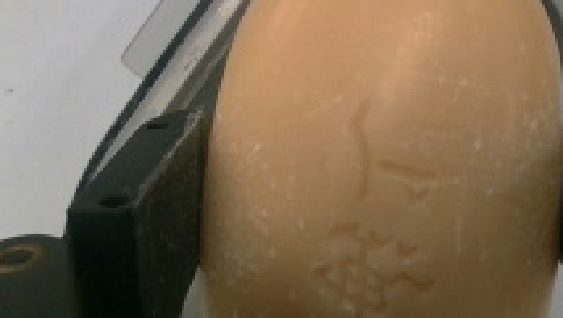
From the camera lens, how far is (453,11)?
3.31 inches

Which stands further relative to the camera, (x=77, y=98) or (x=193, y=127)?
(x=77, y=98)

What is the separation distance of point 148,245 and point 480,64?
0.176 ft

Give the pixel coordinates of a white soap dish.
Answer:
[556, 6]

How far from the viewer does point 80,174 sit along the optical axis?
0.609 feet

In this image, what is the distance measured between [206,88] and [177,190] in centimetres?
5.6

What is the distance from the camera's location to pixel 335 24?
0.085 metres

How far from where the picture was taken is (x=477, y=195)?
8.0cm

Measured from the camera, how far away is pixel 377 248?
79 mm

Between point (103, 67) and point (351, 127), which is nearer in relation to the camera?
point (351, 127)

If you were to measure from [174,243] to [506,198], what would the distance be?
5.0cm

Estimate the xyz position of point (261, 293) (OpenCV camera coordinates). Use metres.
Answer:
(-0.003, 0.020, 0.085)

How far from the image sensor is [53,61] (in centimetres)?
18.8

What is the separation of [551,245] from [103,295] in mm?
67

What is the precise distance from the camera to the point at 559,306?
0.166 metres

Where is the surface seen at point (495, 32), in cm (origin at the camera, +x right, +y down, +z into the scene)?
(3.3, -2.0, 8.5)

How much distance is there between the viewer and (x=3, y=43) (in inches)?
7.49
